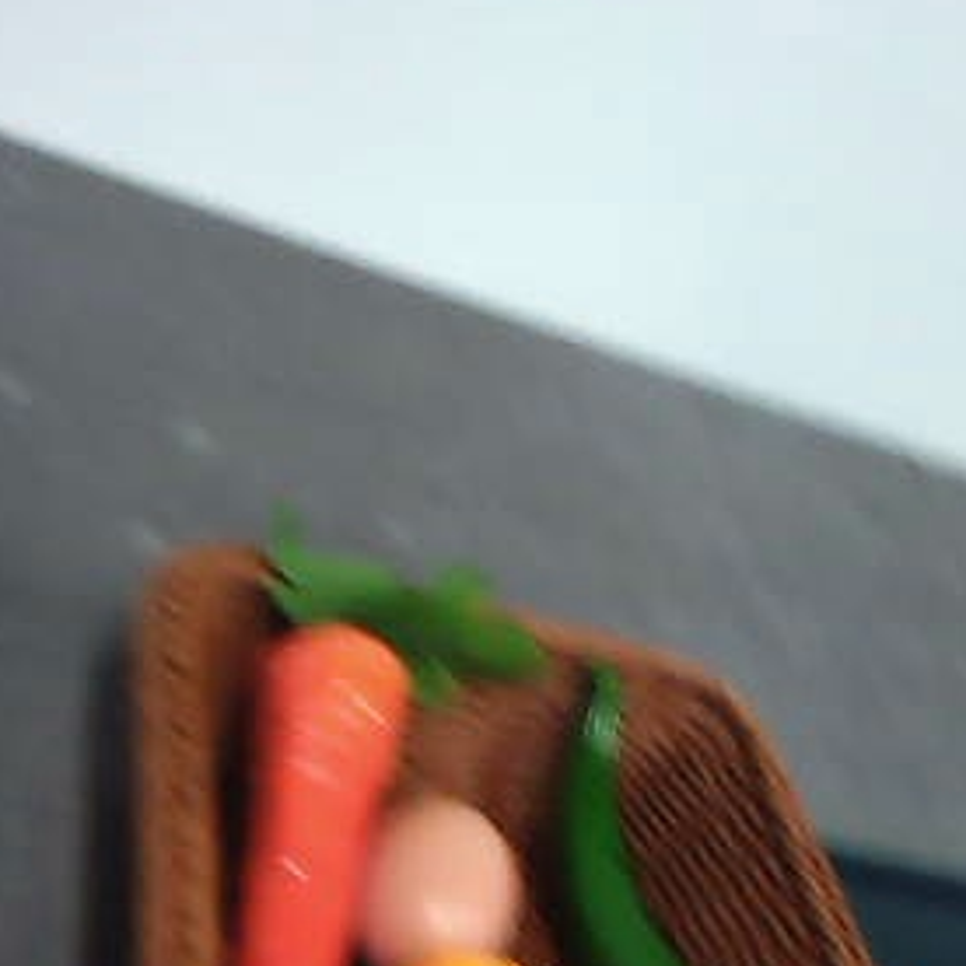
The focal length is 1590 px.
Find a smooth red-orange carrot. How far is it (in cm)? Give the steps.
Location: (337, 687)
Edges: (243, 888), (357, 902)
Size in pixels = √((357 − 243)² + (902 − 888)²) = 115 px
Real size ≈ 2.8 cm
Depth = focal length × real size / size in pixels = 1590 × 2.8 / 115 = 38.7 cm
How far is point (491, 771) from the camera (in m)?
0.49
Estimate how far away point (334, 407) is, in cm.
65.8
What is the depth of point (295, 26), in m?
0.70
